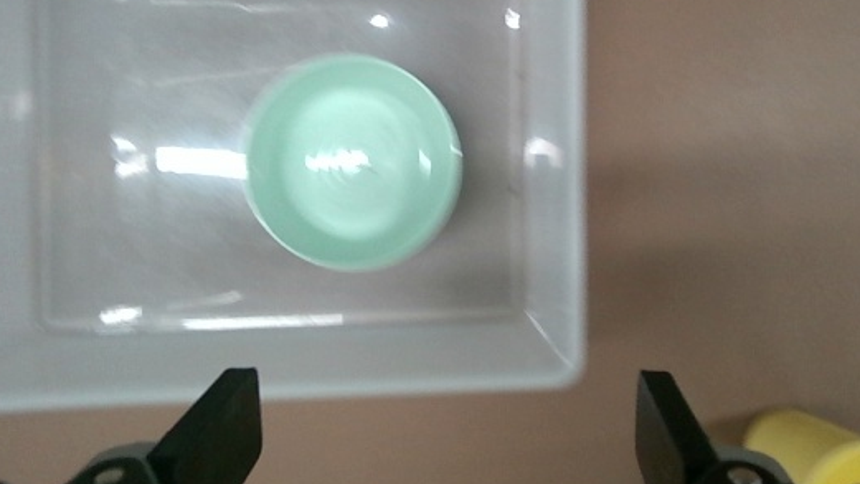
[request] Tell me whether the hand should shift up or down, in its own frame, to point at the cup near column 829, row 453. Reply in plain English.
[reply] For pointing at the cup near column 829, row 453, the required vertical shift in the gripper frame is down.
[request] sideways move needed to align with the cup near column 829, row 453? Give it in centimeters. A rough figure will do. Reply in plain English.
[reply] The lateral shift required before the jaws line up with the cup near column 829, row 453 is 20 cm right.
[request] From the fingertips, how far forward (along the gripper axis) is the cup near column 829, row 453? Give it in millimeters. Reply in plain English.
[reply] The axial distance from the jaws to the cup near column 829, row 453 is 178 mm.
